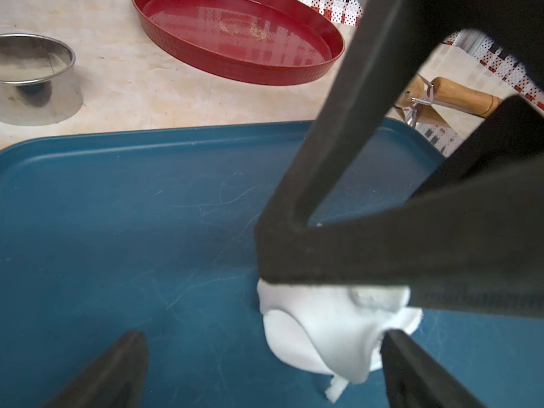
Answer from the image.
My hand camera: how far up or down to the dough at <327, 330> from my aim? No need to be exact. 2 mm up.
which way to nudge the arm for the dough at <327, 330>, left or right Right!
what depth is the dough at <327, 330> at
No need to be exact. That's 98 mm.
